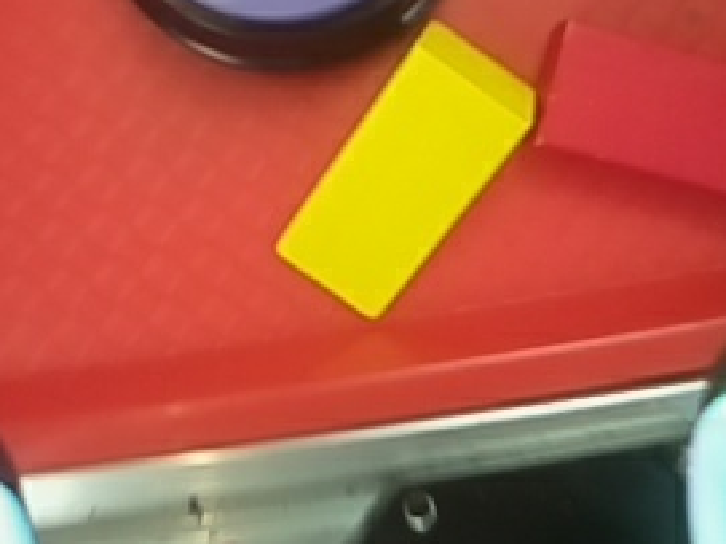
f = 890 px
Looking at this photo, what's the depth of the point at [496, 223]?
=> 20.7 centimetres
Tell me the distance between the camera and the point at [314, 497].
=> 20.5 centimetres
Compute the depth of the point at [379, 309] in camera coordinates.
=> 20.6 centimetres
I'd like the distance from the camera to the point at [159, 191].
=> 20.6 centimetres
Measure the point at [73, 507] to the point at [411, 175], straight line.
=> 10.7 centimetres
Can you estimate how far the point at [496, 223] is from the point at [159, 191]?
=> 7.9 centimetres
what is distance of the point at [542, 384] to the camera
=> 19.8 centimetres
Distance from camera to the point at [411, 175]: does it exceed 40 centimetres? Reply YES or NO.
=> NO
